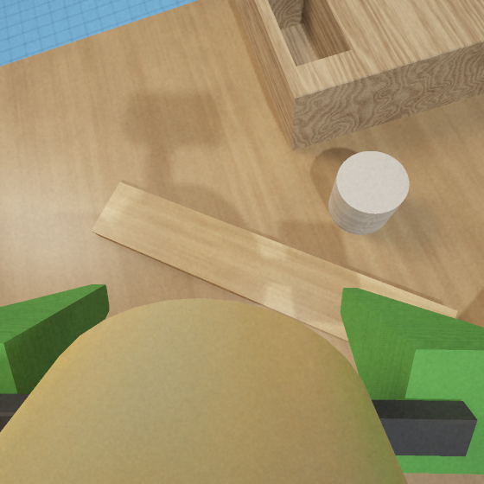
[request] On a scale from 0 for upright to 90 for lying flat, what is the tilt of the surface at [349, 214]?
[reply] 0°.
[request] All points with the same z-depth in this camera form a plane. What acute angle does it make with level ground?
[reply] 19°.
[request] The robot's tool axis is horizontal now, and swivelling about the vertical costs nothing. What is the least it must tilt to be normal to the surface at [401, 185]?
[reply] 90°.
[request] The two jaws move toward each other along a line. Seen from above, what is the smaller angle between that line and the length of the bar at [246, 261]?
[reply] 23°.
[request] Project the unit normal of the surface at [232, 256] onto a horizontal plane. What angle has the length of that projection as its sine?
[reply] 0°.
